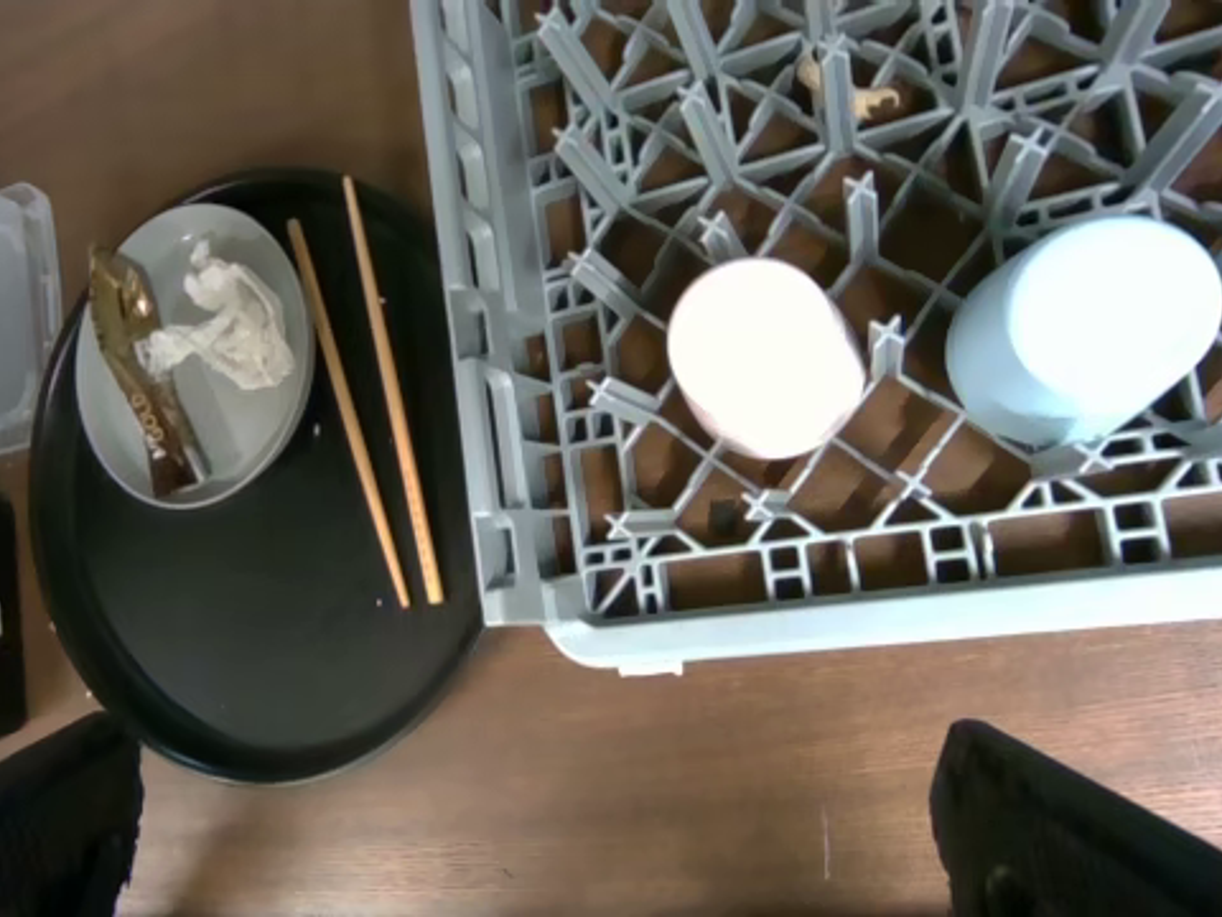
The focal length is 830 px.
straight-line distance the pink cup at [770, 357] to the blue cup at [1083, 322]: 94 mm
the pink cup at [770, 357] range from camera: 286 mm
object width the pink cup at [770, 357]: 61 mm
